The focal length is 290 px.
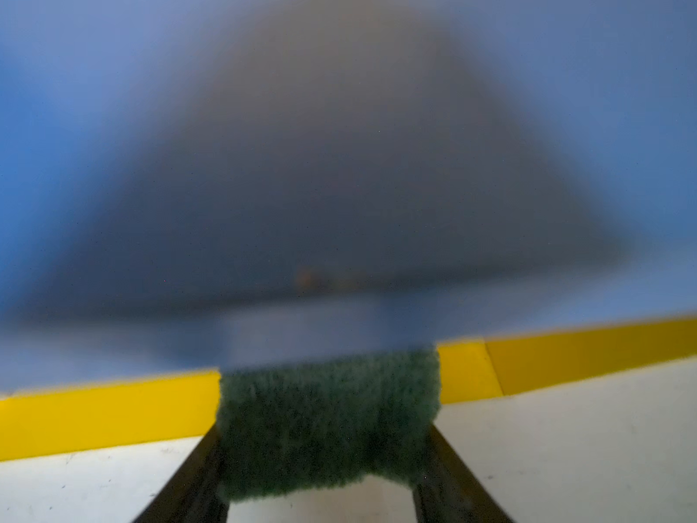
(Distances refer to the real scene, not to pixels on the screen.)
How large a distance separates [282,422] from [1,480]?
0.148 m

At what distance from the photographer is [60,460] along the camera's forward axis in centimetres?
12.2

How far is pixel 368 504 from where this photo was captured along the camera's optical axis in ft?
0.417

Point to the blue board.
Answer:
(20, 157)

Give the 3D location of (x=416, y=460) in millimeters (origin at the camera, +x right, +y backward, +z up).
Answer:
(18, -81, -49)

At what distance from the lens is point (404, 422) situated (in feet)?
0.267

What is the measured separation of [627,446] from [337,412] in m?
0.151

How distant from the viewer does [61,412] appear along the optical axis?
120 millimetres

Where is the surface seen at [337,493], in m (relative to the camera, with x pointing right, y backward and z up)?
(-0.005, -0.127, -0.093)

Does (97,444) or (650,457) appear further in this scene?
(650,457)

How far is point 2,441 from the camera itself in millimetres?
114

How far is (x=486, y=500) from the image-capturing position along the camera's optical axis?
65 millimetres

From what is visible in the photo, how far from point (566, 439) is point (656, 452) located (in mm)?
39

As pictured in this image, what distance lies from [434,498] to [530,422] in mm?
95

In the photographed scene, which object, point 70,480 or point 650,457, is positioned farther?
point 650,457

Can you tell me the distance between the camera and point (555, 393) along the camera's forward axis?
154 millimetres

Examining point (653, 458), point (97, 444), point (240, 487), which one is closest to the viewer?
point (240, 487)

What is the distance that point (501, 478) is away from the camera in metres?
0.136

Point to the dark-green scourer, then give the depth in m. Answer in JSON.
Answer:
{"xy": [328, 417], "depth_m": 0.078}
